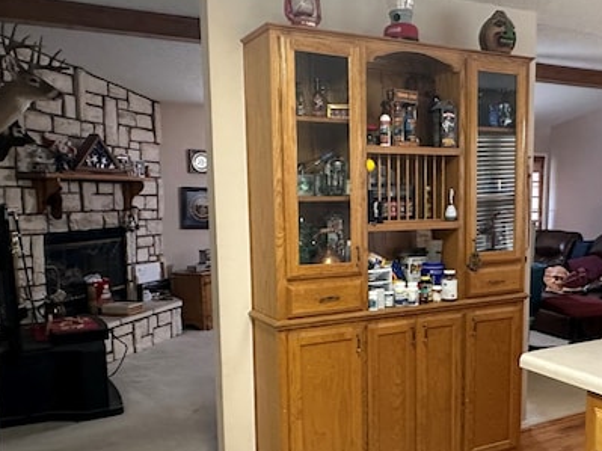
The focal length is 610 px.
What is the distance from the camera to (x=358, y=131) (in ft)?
8.74

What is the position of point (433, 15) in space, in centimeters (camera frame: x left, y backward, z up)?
(-70, -319, 109)

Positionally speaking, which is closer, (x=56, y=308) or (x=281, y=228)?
(x=281, y=228)

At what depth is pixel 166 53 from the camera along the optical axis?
202 inches

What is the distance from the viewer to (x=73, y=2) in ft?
11.5

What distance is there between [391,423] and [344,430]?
25cm

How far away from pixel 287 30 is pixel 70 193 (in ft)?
12.1

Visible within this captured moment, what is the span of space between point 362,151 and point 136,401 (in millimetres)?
2731

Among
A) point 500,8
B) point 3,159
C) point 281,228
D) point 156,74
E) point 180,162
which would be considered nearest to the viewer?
point 281,228

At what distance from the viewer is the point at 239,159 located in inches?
110

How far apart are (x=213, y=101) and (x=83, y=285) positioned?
3.55 metres

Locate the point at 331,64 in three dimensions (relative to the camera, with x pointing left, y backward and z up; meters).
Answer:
(-0.13, -2.64, 0.68)

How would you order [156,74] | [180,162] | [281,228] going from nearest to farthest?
[281,228] → [156,74] → [180,162]

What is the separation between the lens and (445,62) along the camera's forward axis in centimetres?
284

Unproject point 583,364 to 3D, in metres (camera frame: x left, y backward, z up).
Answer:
(-0.80, -1.63, -0.39)

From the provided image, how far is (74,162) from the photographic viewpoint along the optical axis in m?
5.47

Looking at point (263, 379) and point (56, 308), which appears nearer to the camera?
point (263, 379)

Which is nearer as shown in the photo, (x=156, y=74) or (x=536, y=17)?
(x=536, y=17)

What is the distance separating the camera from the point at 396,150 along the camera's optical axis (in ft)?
9.22

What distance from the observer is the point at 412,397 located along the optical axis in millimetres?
2790

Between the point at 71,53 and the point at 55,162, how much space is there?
2.94 ft

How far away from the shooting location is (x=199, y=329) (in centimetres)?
661

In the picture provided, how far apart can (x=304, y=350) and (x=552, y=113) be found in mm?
7422
